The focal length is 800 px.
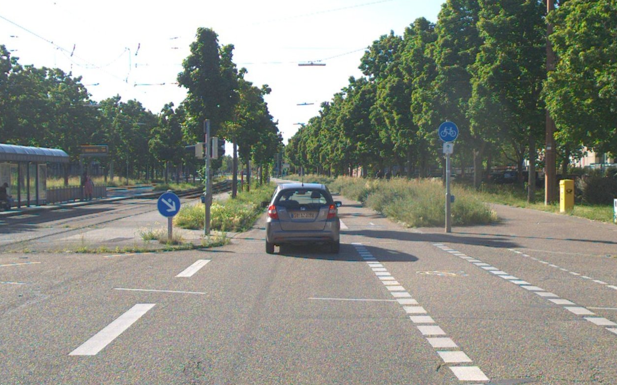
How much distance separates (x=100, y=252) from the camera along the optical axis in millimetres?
18061

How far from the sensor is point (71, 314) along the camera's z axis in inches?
378

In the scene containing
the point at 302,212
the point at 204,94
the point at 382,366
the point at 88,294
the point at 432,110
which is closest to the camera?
the point at 382,366

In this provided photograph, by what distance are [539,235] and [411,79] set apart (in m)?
37.8

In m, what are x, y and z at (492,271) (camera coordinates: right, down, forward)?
(3.24, 1.33, 13.98)

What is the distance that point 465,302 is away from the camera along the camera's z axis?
1050cm

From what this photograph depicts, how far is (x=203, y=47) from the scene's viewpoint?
94.0 feet

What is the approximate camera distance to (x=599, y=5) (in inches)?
1041

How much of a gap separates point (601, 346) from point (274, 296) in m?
4.73

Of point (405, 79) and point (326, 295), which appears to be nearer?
point (326, 295)

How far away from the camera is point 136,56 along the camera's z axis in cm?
3729

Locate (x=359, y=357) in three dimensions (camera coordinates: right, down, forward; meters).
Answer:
(0.47, 1.43, 7.26)

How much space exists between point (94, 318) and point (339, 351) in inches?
132

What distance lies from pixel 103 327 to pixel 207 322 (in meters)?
1.16

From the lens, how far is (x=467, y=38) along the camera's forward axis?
48.3 m

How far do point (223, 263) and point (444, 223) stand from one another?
12.3m

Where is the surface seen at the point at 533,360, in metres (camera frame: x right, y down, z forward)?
(2.02, 1.43, 7.11)

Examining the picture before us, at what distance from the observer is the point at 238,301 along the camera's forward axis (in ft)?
34.7

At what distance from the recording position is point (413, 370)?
6.76m

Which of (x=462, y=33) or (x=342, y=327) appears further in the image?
(x=462, y=33)

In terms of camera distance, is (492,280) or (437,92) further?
(437,92)

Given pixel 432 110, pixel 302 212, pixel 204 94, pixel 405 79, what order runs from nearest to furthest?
1. pixel 302 212
2. pixel 204 94
3. pixel 432 110
4. pixel 405 79

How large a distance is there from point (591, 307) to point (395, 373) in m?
4.54
